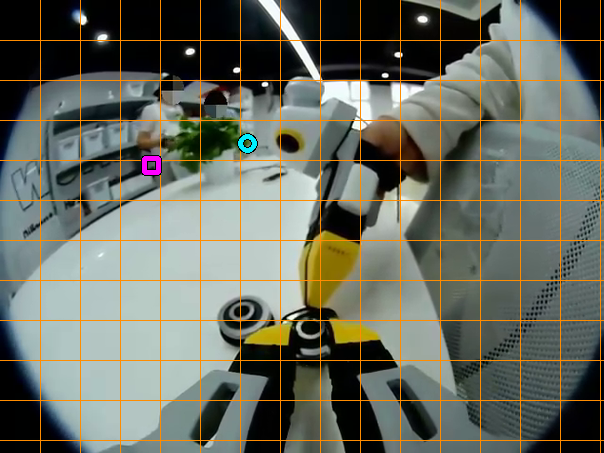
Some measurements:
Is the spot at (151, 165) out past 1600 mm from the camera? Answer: yes
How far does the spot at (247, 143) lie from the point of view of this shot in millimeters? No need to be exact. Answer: 735 mm
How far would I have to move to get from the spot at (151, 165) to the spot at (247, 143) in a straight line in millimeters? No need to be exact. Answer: 2355 mm
